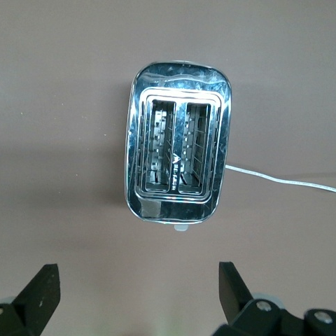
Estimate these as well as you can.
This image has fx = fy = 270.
### left/right + up/down from the gripper's centerline to the chrome two-slot toaster seen at x=178, y=150
Use millimetres. Use a full sentence.
The gripper is lined up with the chrome two-slot toaster seen at x=178, y=150 once it moves 47 mm to the right and 58 mm up.

### How far does the hand need to go straight ahead to be even with the chrome two-slot toaster seen at x=178, y=150, in millimetres? Use a full sentence.
The forward distance from the fingertips along the gripper's axis to the chrome two-slot toaster seen at x=178, y=150 is 260 mm.

